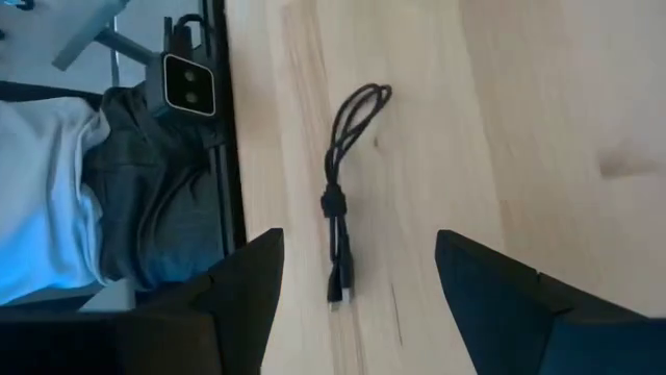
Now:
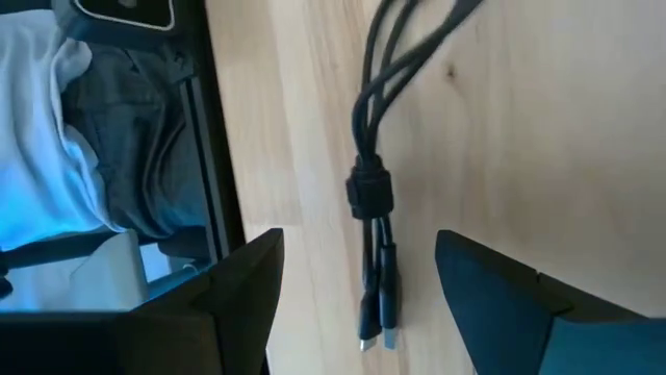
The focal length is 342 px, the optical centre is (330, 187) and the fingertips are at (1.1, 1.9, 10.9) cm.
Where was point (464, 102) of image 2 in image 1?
[382, 158]
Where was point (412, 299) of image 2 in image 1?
[361, 277]
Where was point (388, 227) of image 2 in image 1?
[344, 225]
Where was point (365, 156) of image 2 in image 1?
[331, 183]
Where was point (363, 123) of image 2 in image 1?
[331, 163]
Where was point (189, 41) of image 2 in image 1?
[221, 123]
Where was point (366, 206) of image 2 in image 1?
[332, 210]
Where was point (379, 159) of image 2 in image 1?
[339, 187]
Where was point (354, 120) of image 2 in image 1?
[325, 166]
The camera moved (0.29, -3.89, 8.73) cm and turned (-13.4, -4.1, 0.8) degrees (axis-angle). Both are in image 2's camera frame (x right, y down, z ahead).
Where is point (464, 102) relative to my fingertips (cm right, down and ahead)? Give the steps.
Same point in image 1: (382, 158)
Lens distortion: small
With the camera's turn undone = (382, 158) rotated by (13.4, 4.1, -0.8) degrees = (410, 72)
Disparity in x = 410 − 464 = -54 px
Pixels from centre = 410 − 330 = 80 px
Depth = (focal length × move right − pixels from centre × move ahead) / disparity = (342 × 0.29 − 80 × 8.73) / (-54) = (99.18 − 698.4) / (-54) = -599.22 / (-54) = 11.1 cm
Right of the camera = (x − centre x) × depth / focal length = (464 − 330) × 11.1 / 342 = 4.3 cm
Down from the camera = (y − centre y) × depth / focal length = (102 − 187) × 11.1 / 342 = -2.8 cm
Offset = (right, down, depth) − fingertips = (4.3, -2.8, 11.1) − (1.1, 1.9, 10.9) = (3.2, -4.7, 0.2) cm
If I closed now, would that point be between the fingertips? no
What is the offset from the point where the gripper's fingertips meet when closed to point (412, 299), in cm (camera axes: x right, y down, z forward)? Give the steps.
Same point in image 1: (361, 277)
Lens distortion: small
With the camera's turn undone = (361, 277) rotated by (13.4, 4.1, -0.8) degrees = (385, 195)
Disparity in y = 195 − 299 = -104 px
Pixels from centre = 195 − 187 = 8 px
Depth = (focal length × move down − pixels from centre × move ahead) / disparity = (342 × (-3.89) − 8 × 8.73) / (-104) = (-1330.38 − 69.84) / (-104) = -1400.22 / (-104) = 13.5 cm
Right of the camera = (x − centre x) × depth / focal length = (412 − 330) × 13.5 / 342 = 3.2 cm
Down from the camera = (y − centre y) × depth / focal length = (299 − 187) × 13.5 / 342 = 4.4 cm
Offset = (right, down, depth) − fingertips = (3.2, 4.4, 13.5) − (1.1, 1.9, 10.9) = (2.1, 2.5, 2.6) cm
If I closed now, would that point be between the fingertips? no
